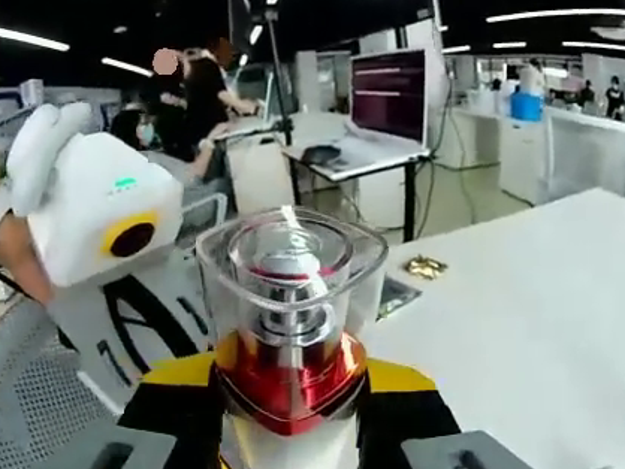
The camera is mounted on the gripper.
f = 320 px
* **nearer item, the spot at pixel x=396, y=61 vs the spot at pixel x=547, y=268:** the spot at pixel x=547, y=268
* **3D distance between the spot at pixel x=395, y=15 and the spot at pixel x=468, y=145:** 347.5 centimetres
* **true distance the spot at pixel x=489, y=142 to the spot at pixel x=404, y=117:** 351.7 centimetres
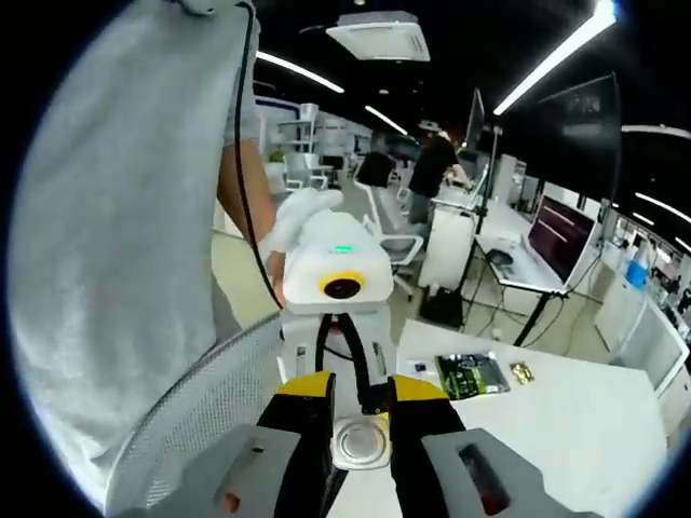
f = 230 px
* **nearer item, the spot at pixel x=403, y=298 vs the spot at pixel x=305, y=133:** the spot at pixel x=403, y=298
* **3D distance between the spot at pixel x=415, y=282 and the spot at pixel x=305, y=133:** 438.8 centimetres
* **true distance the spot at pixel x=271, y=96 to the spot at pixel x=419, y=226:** 452.1 centimetres
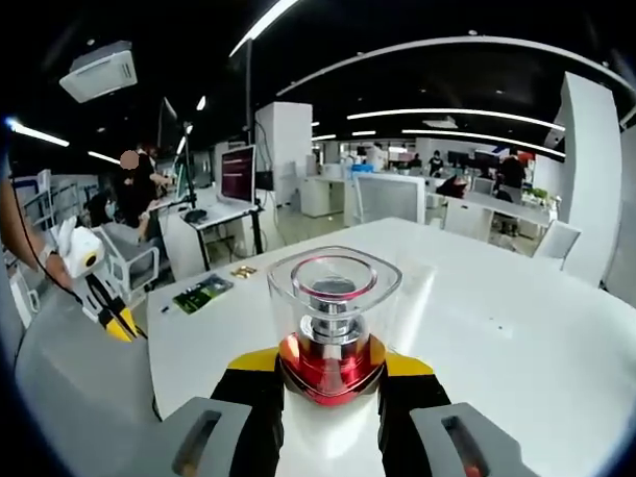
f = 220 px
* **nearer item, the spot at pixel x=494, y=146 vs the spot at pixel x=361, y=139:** the spot at pixel x=494, y=146
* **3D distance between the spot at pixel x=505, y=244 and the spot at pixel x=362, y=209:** 270.1 centimetres
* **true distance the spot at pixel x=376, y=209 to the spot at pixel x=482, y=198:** 205.7 centimetres
